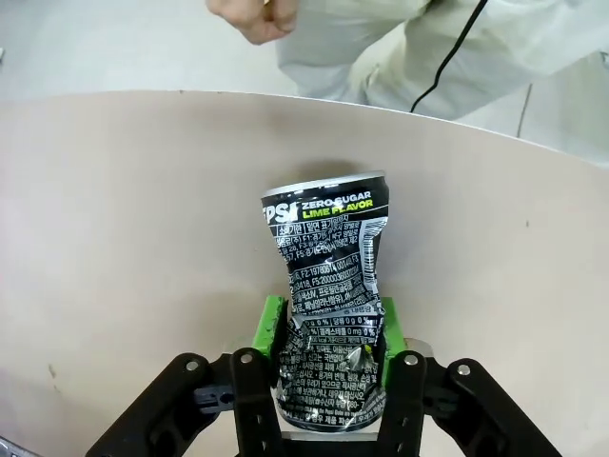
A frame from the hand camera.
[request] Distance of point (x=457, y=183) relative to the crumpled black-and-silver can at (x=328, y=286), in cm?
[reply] 8.6 cm
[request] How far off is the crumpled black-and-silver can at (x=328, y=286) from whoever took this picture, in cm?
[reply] 12.8 cm
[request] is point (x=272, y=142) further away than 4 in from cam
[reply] Yes
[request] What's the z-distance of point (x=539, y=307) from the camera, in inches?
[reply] 6.7 in
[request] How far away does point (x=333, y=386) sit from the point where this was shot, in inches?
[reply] 4.7 in
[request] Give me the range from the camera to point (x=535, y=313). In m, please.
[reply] 0.169 m
